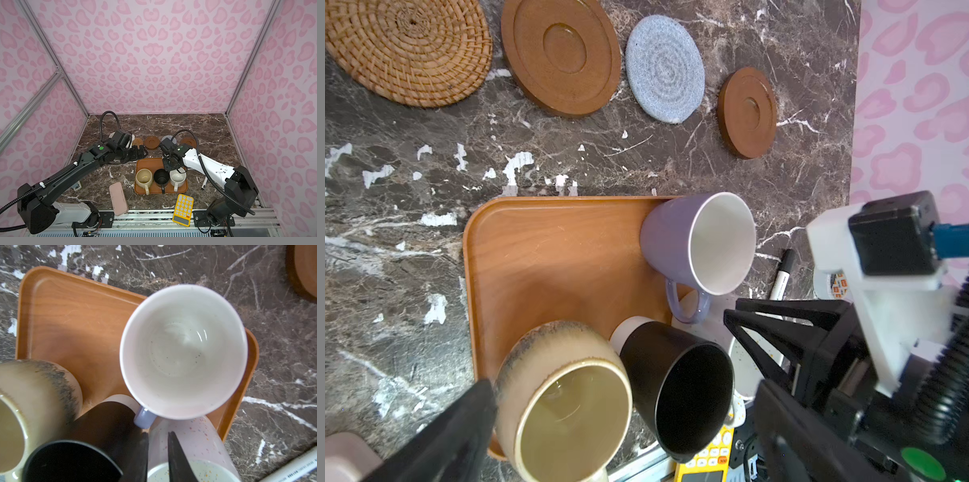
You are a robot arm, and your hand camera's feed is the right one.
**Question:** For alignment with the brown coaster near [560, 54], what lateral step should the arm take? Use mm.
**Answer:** left: 52

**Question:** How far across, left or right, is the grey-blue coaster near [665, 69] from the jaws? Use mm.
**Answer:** right: 53

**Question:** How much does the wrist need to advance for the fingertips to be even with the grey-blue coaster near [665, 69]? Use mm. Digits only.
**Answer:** 286

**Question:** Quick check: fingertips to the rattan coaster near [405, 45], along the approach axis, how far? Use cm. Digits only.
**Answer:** 17.3

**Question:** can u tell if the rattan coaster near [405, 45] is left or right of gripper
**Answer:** left

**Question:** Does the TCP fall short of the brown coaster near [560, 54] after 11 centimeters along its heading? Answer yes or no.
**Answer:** yes

